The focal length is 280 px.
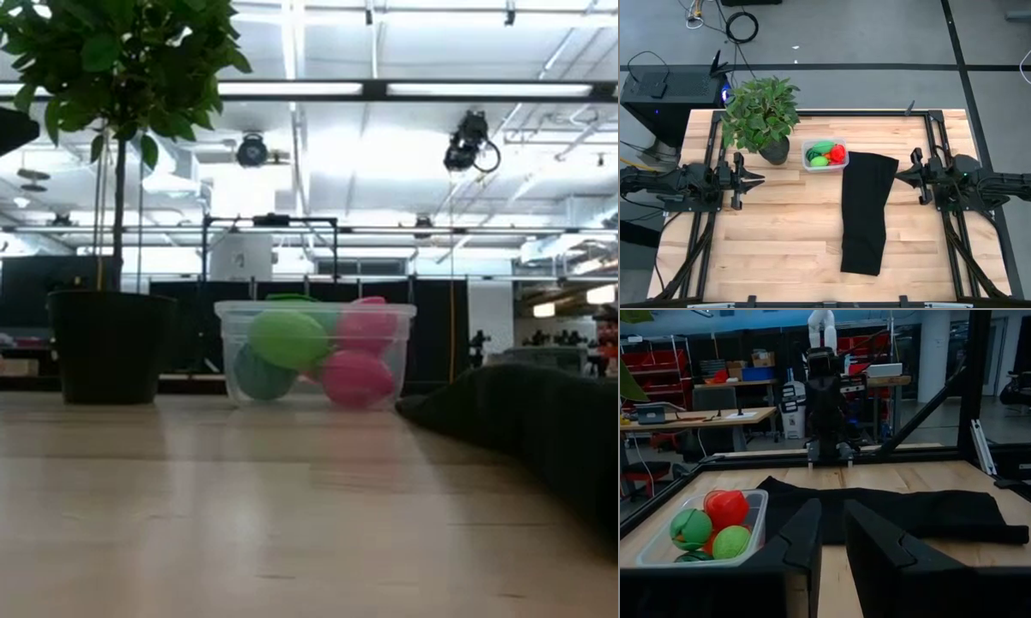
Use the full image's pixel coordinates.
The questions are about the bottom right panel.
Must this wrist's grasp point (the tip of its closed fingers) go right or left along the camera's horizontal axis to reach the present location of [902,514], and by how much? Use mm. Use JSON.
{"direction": "right", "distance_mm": 128}

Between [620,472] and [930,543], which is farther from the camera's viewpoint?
[620,472]

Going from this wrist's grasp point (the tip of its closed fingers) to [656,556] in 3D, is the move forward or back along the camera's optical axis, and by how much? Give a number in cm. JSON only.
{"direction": "forward", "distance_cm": 17.8}

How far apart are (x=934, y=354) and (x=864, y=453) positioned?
481.4cm

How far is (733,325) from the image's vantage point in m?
4.810

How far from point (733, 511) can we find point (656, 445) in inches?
147.50

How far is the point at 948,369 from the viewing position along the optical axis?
494.8 cm

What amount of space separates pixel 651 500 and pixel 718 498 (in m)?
0.308

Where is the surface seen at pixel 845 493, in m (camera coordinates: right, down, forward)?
(0.039, 0.059, 0.558)

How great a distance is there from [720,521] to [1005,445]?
29.72 inches

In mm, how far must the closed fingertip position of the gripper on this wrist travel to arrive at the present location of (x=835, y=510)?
406

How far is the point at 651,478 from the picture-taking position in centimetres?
252.2

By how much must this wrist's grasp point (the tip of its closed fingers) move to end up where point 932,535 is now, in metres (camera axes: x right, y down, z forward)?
(0.157, 0.088, 0.318)

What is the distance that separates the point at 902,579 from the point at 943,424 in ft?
14.117

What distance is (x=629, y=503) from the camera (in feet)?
8.691

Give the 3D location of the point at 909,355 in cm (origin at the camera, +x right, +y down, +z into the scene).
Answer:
(146.2, -191.0, 498.0)

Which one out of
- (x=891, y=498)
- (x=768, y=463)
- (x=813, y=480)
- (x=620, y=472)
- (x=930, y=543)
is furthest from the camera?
(x=620, y=472)

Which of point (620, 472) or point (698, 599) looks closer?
point (698, 599)

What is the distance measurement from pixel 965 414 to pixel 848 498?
42.2 cm

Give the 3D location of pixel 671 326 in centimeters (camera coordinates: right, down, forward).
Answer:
(-268.9, -240.5, 466.7)

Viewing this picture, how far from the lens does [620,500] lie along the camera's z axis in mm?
2590

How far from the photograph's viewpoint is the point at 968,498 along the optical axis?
0.502 meters

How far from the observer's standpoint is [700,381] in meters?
4.804

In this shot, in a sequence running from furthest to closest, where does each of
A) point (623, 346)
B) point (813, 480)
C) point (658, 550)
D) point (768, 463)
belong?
point (623, 346)
point (768, 463)
point (813, 480)
point (658, 550)

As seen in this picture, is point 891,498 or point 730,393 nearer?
point 891,498

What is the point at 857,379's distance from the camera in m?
0.599

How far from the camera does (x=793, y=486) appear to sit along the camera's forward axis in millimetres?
612
